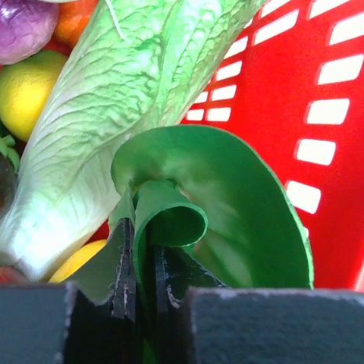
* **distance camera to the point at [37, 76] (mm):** 221
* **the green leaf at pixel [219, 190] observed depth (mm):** 130
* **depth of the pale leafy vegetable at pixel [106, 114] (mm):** 186
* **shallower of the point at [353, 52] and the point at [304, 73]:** point at [353, 52]
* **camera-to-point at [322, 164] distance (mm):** 129
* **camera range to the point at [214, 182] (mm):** 130
